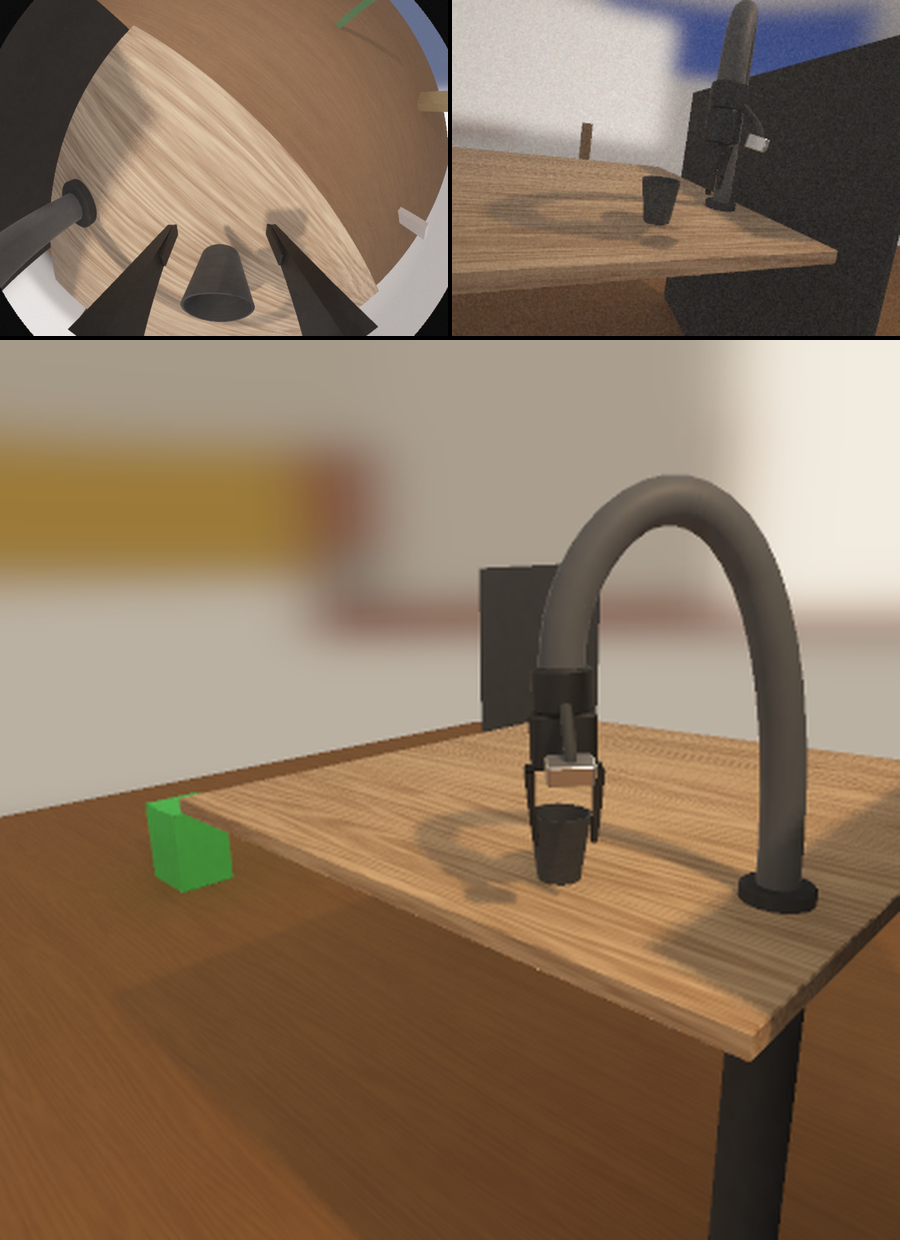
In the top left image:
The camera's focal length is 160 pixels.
[request] Report the depth value at the cup at (218, 279). Use a full sentence.
[reply] Looking through the camera, the cup at (218, 279) is about 13.4 cm away.
[request] Report the depth value at the surface at (118, 199). Use a full sentence.
[reply] Looking through the camera, the surface at (118, 199) is about 19.7 cm away.
[request] Report the depth value at the surface at (259, 233). Use a full sentence.
[reply] Looking through the camera, the surface at (259, 233) is about 20.2 cm away.
[request] Report the depth value at the surface at (263, 220). Use a full sentence.
[reply] Looking through the camera, the surface at (263, 220) is about 19.7 cm away.
[request] Report the depth value at the surface at (352, 283). Use a full sentence.
[reply] Looking through the camera, the surface at (352, 283) is about 24.5 cm away.
